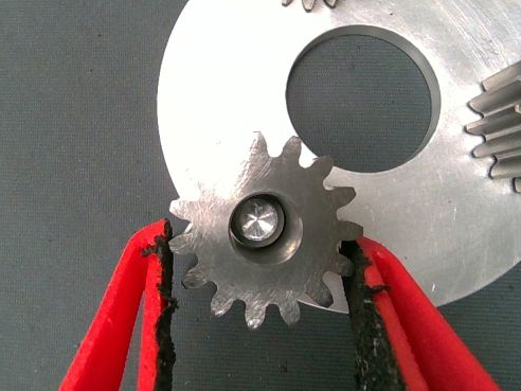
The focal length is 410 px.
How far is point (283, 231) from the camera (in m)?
0.091
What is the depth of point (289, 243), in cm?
8.8
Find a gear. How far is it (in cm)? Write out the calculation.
Location: (280, 273)
Edges: (232, 191), (325, 306)
Size in the image = sqrt((325 - 232)^2 + (306 - 191)^2) = 148 px
True size: about 3.1 cm
Depth = focal length * true size / size in the image = 410 * 3.1 / 148 = 8.6 cm
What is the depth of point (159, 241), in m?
0.089
